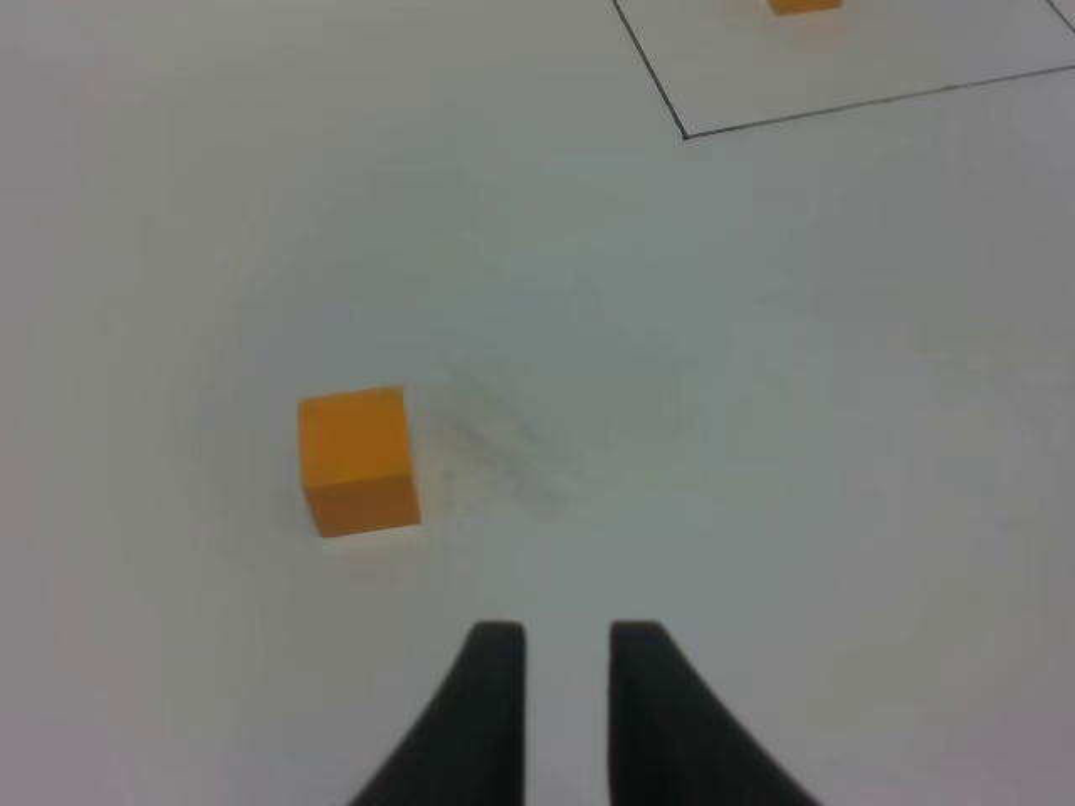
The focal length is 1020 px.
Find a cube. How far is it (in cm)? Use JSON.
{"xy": [353, 432], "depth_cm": 37.5}
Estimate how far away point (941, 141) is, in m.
0.522
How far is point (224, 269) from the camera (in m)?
0.470
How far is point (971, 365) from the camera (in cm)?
44.6
